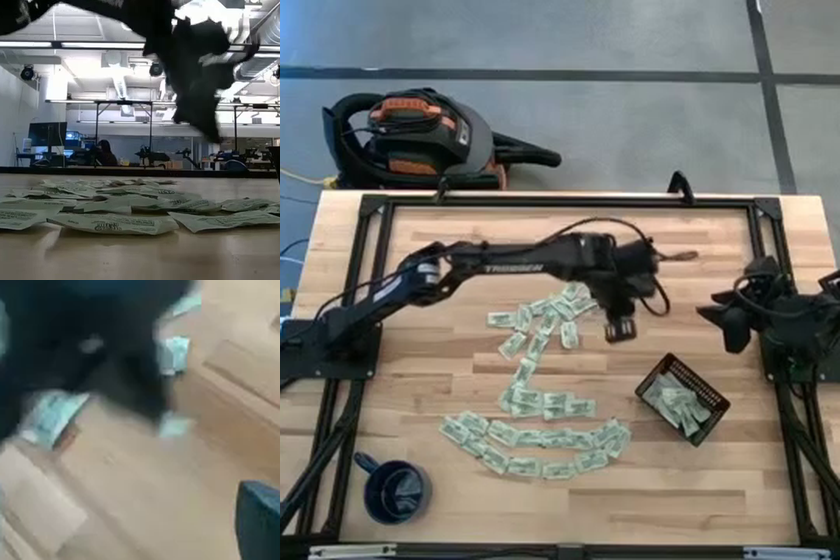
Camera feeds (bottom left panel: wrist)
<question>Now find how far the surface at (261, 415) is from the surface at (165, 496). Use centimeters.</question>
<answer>8.1 cm</answer>
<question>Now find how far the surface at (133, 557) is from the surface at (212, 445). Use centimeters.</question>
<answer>8.9 cm</answer>
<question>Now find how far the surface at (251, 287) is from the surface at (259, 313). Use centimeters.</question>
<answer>2.5 cm</answer>
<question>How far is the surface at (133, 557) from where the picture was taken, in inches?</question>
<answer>14.5 in</answer>
